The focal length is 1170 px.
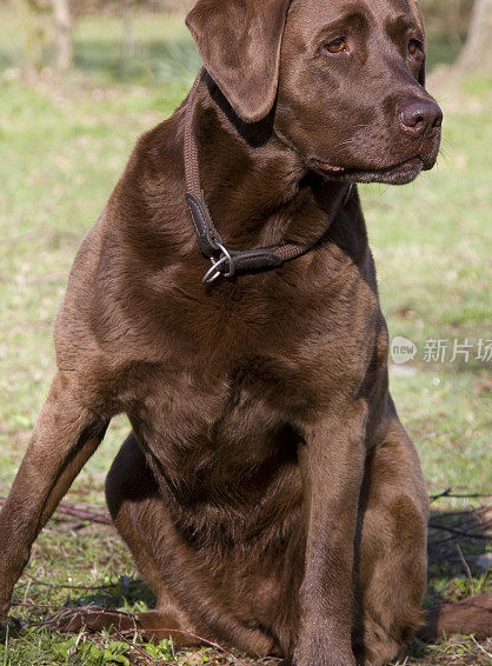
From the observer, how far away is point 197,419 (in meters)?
2.88

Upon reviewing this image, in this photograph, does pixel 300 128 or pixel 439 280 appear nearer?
pixel 300 128

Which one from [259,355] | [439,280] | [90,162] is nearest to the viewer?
[259,355]

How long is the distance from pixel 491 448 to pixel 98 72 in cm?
1036

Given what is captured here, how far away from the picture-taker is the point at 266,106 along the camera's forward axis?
2.81 metres

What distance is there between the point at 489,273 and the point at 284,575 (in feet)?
16.9

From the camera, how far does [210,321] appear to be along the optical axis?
2.82 meters

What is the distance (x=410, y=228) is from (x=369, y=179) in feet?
20.2

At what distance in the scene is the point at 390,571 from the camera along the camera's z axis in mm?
3194

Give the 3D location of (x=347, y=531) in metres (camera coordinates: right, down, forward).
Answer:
(0.26, 0.50, 2.92)

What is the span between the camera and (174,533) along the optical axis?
3.24 metres

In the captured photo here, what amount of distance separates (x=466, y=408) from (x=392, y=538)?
2.55 m

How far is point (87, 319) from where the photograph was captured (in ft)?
9.44

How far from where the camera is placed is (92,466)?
4898 mm

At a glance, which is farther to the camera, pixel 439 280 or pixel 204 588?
pixel 439 280

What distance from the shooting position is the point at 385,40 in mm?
2942

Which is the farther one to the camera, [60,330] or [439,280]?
[439,280]

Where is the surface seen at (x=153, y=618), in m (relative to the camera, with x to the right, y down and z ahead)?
(-0.26, 0.80, 3.27)

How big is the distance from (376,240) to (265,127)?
5.81m

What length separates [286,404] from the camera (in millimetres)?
2879

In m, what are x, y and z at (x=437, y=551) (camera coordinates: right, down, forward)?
(0.68, 0.77, 4.12)

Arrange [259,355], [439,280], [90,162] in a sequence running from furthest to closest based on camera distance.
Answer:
[90,162] > [439,280] > [259,355]

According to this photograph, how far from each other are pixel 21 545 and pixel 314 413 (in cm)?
81
